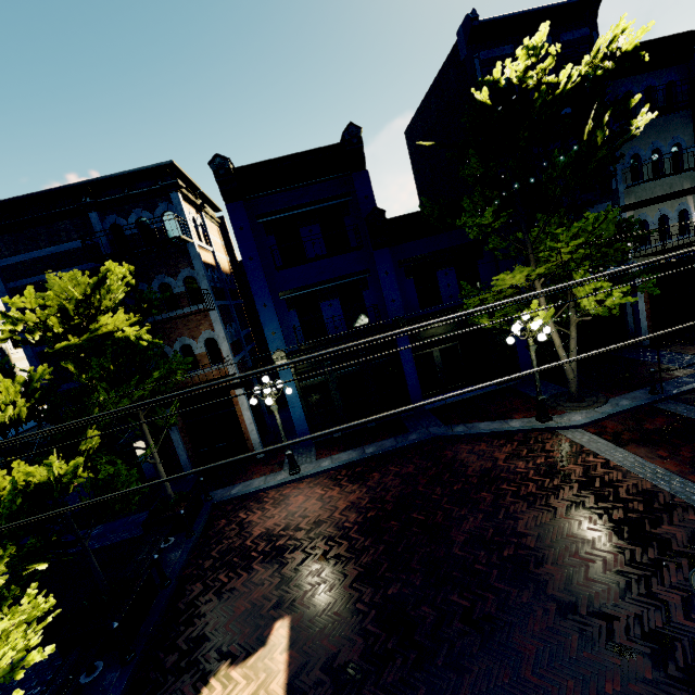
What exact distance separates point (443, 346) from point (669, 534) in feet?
33.0

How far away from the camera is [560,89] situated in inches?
375

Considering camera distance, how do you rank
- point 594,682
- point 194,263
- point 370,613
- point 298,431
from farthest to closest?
point 298,431
point 194,263
point 370,613
point 594,682

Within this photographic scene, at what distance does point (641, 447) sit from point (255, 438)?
12.9 meters

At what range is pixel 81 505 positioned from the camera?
7.63 feet

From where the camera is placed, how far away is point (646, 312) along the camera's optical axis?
1561cm

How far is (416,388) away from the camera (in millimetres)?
14719

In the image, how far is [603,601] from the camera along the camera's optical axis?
5758 millimetres

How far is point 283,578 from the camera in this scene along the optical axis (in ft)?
26.4

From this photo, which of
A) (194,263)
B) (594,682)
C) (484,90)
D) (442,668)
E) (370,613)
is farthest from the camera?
(194,263)

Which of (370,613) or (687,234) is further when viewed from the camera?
(687,234)

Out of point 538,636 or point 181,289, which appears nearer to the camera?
point 538,636

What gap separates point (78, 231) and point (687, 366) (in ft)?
71.4

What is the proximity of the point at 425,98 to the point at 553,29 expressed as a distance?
5996 millimetres

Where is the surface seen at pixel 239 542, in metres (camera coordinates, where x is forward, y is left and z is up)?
(9.73, 3.03, -5.46)

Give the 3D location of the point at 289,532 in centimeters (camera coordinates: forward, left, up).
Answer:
(958, 160, -510)

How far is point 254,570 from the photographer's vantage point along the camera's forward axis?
852 cm

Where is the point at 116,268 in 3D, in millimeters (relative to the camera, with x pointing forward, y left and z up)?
(9047, 6008, 2050)

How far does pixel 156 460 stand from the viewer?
418 inches

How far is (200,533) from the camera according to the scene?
10.6 m

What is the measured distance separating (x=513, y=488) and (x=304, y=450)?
8009 millimetres

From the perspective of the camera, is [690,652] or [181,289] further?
[181,289]

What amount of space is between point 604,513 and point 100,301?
12938 mm
